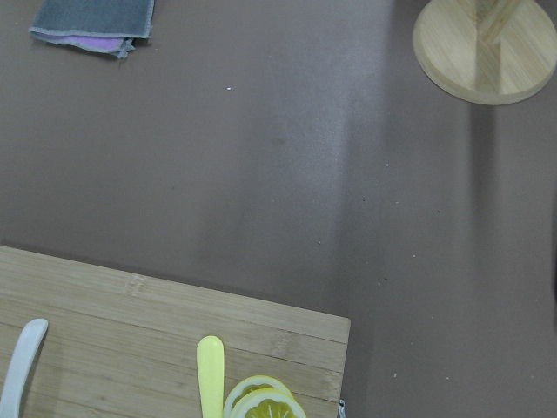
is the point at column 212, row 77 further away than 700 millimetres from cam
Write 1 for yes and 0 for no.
0
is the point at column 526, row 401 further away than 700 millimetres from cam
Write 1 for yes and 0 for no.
0
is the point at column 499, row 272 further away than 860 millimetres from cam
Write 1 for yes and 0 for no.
0
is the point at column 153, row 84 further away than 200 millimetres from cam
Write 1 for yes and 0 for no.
1
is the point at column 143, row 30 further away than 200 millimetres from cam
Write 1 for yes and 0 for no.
1
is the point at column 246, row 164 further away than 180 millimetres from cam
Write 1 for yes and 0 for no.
1
